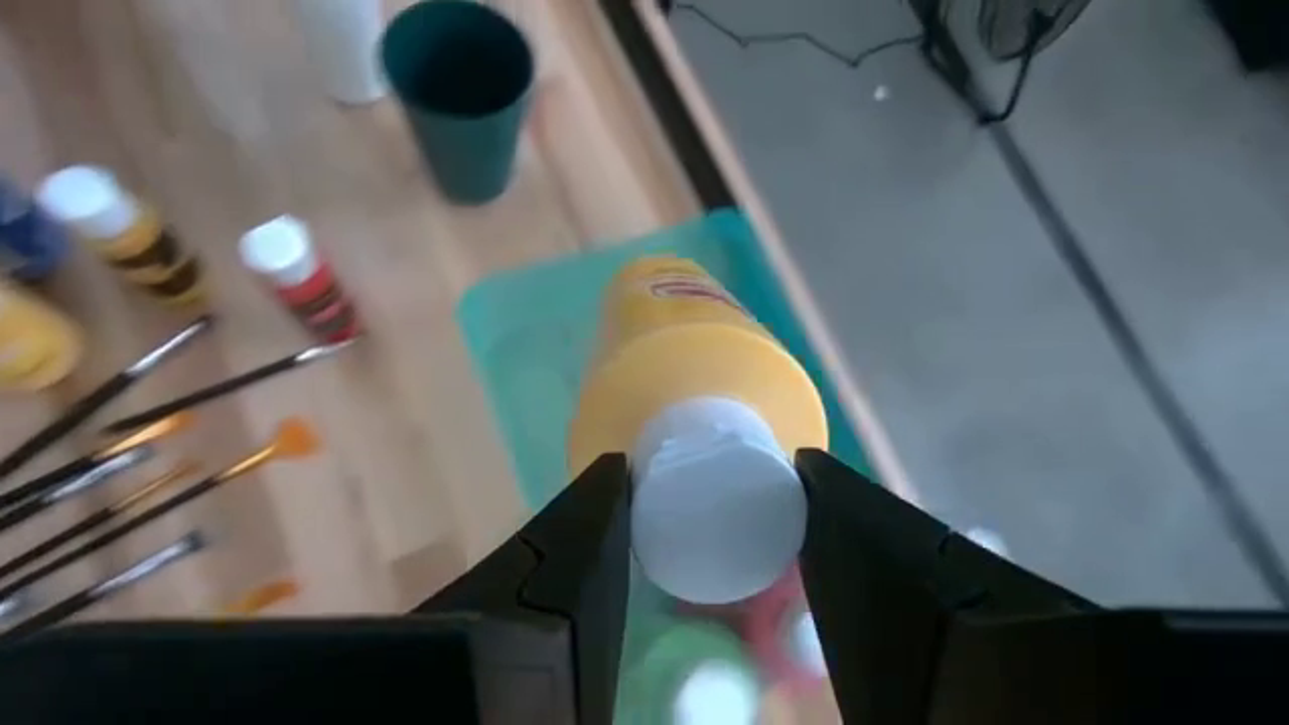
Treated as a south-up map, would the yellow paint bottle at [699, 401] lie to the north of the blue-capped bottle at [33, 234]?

yes

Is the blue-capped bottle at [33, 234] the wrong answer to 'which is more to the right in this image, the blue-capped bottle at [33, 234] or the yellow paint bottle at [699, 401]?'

yes

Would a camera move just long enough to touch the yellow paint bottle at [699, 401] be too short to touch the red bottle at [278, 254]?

yes

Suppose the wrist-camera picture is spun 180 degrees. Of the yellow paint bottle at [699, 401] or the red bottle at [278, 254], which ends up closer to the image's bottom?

the red bottle

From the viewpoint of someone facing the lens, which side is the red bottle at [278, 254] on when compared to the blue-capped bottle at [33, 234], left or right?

left

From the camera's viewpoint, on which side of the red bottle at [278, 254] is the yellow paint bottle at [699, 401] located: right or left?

right

